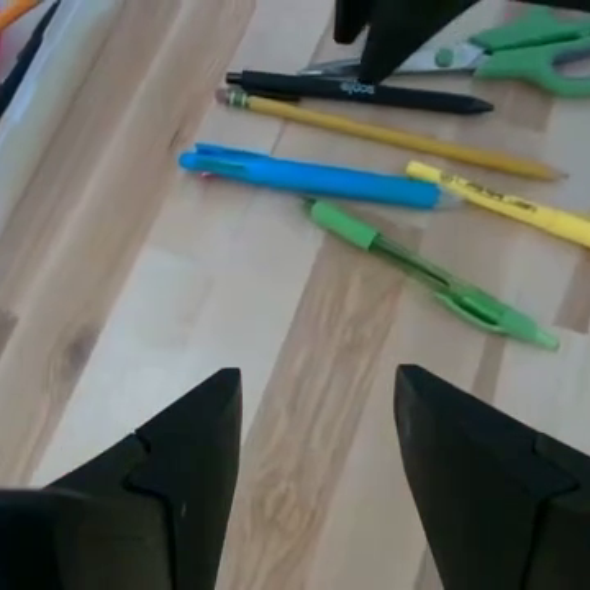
(1) The blue pen at (304, 177) is where the pencil at (495, 161) has to end up. Which way does it move, left or right?
Solution: Left.
(2) Horizontally in the photo, is the path from the blue pen at (304, 177) to the green pen at (474, 305) to the right or to the left?
Solution: Right.
(3) Looking at the frame, which way is the green pen at (474, 305) from the pencil at (495, 161), up or down?
Solution: Down.
(4) Is the blue pen at (304, 177) down or up from the green pen at (474, 305) as it appears in the image?
Solution: Up.
